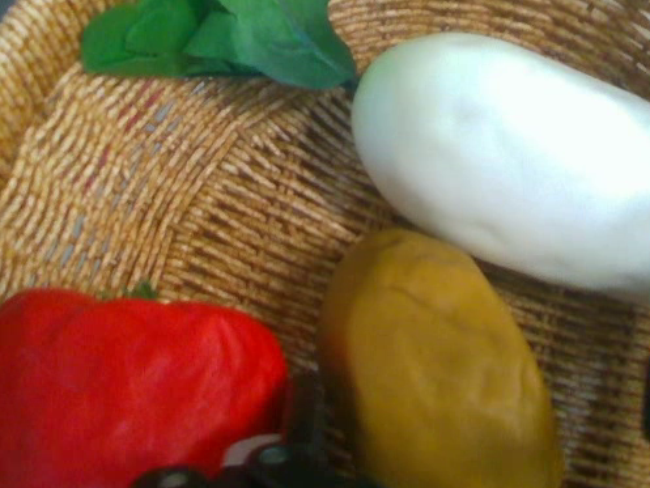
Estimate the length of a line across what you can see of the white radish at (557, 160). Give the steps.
Actual span ≈ 5.7 cm
Edges: (512, 269), (592, 77)
Apparent span = √((592 − 512)² + (269 − 77)²) = 208 px
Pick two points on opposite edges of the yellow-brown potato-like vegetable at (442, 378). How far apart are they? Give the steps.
Actual span ≈ 5.1 cm
Edges: (337, 410), (531, 352)
Apparent span = √((531 − 337)² + (410 − 352)²) = 202 px
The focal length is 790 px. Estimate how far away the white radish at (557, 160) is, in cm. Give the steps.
Depth = focal length × actual span ÷ apparent span = 790 × 5.7 ÷ 208 = 21.6 cm
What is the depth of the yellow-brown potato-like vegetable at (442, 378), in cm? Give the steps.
Depth = focal length × actual span ÷ apparent span = 790 × 5.1 ÷ 202 = 19.9 cm
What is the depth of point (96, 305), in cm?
18.2
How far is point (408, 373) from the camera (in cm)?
18.8
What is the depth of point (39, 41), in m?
0.197
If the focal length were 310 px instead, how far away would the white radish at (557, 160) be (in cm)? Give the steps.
Depth = focal length × actual span ÷ apparent span = 310 × 5.7 ÷ 208 = 8.5 cm
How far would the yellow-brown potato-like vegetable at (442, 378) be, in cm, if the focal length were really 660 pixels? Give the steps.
Depth = focal length × actual span ÷ apparent span = 660 × 5.1 ÷ 202 = 16.7 cm
